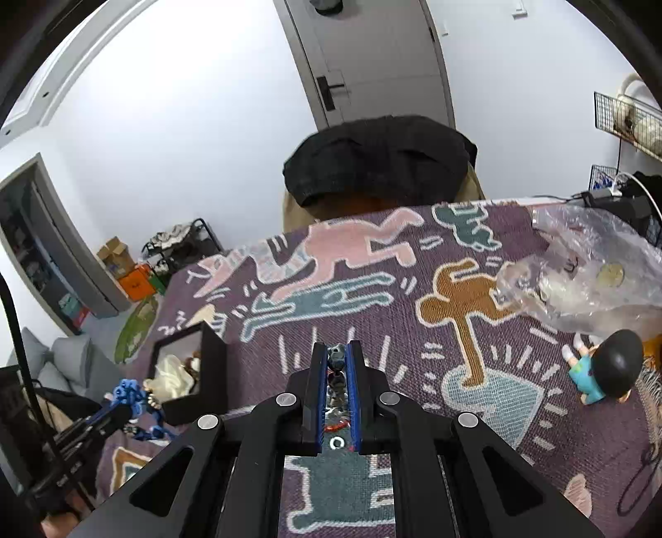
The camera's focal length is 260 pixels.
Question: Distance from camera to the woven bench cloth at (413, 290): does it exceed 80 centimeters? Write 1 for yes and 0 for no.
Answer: 0

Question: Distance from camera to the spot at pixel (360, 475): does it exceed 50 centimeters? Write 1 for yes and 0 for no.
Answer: 0

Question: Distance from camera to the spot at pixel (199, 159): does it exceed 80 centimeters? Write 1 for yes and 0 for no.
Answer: 1

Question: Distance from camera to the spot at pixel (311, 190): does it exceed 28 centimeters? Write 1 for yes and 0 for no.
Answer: 1

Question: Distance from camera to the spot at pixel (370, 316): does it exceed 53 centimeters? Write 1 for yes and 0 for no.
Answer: 0

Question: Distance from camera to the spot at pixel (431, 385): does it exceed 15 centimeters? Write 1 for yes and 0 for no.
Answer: 1

